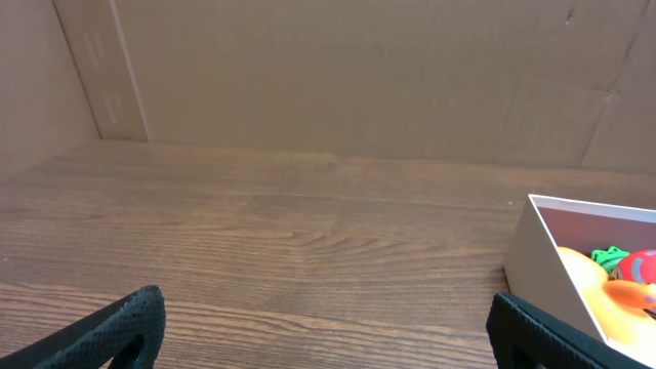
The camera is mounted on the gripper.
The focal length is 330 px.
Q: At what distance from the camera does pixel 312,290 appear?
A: 13.0 inches or so.
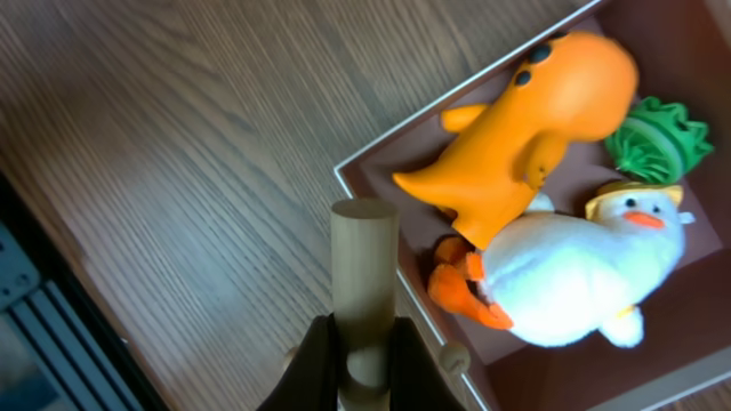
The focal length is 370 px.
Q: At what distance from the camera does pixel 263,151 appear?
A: 11.2 inches or so.
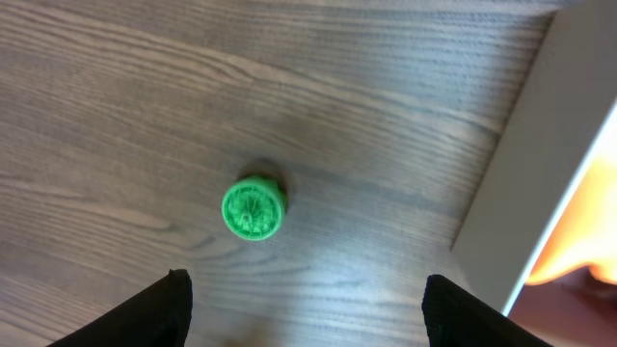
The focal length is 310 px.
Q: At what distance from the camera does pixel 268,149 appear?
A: 10.3 inches or so.
